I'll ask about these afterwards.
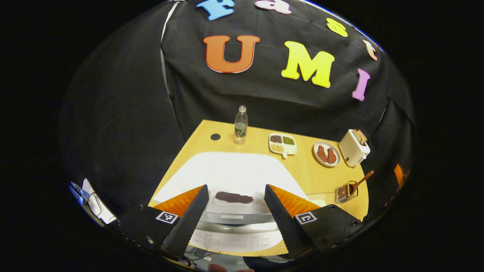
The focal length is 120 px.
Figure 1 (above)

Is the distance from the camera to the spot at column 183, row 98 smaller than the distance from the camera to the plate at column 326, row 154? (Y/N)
N
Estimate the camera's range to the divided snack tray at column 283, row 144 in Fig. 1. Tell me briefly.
599 millimetres, roughly.
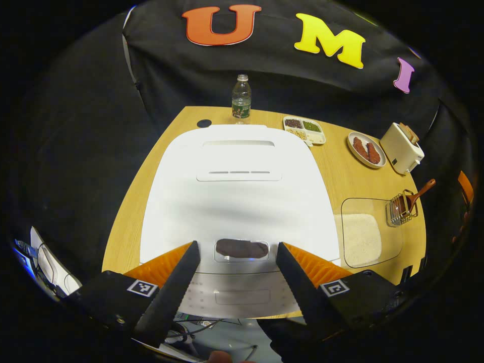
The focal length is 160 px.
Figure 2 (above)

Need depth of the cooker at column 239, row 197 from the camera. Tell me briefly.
Close to 188 millimetres.
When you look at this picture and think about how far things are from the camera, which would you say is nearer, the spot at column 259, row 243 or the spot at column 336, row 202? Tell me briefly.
The spot at column 259, row 243 is closest.
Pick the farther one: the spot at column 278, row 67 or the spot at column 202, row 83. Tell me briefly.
It would be the spot at column 202, row 83.
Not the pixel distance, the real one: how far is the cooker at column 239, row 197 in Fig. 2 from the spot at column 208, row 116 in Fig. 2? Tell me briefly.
approx 502 millimetres
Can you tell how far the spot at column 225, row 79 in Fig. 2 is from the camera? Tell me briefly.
Around 557 millimetres.
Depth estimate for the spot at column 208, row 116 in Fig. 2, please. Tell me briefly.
Close to 564 millimetres.
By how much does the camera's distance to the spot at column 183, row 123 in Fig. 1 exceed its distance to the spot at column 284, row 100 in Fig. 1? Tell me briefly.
by 181 millimetres
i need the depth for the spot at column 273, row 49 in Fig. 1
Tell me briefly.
Maybe 478 millimetres.
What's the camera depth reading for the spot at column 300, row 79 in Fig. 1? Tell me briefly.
Roughly 578 millimetres.
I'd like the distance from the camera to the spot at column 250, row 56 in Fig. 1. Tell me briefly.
Approximately 528 millimetres.
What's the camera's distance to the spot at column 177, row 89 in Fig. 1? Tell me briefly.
Approximately 676 millimetres.
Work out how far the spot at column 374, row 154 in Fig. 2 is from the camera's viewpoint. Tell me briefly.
458 millimetres from the camera.
